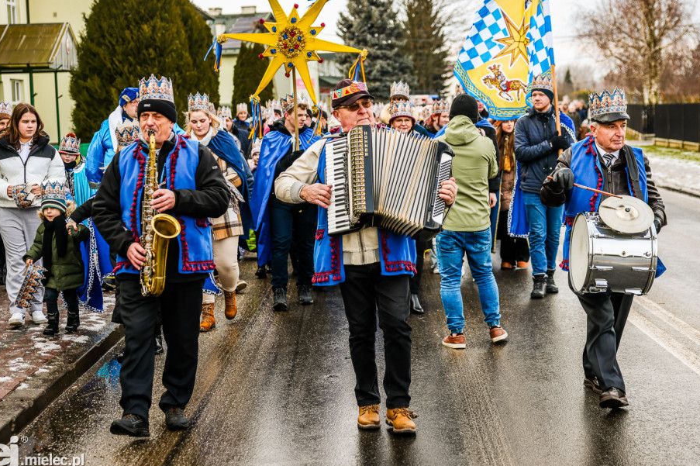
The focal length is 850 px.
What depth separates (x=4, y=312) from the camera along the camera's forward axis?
834 centimetres

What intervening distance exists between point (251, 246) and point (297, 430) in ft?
19.9

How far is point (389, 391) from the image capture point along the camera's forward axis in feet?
17.0

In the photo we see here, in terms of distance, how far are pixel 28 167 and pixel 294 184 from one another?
3.91 metres

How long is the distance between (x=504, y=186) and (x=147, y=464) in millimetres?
7016

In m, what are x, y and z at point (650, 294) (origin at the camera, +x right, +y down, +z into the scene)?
(3.24, 0.66, 9.11)

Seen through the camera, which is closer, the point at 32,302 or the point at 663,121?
the point at 32,302

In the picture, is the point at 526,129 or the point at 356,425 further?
the point at 526,129

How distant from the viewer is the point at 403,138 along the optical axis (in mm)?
4977

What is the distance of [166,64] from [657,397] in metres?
13.0

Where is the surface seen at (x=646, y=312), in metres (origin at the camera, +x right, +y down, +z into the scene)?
(2.88, 0.77, 8.22)

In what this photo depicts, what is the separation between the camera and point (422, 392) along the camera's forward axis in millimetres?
5896

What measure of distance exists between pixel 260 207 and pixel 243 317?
128 centimetres

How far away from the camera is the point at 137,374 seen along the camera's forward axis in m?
5.05

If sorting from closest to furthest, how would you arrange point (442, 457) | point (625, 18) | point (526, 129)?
point (442, 457) < point (526, 129) < point (625, 18)

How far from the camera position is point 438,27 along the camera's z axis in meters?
55.4

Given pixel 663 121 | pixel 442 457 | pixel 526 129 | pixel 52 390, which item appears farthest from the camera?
pixel 663 121

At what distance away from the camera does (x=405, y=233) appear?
16.5ft

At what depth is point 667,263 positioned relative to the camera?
427 inches

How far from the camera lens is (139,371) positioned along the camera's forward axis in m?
5.05

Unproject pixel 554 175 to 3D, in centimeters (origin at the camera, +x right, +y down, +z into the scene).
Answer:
(136, -38, 563)

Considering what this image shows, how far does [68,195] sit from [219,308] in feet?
6.47

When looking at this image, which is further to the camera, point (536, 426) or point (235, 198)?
point (235, 198)
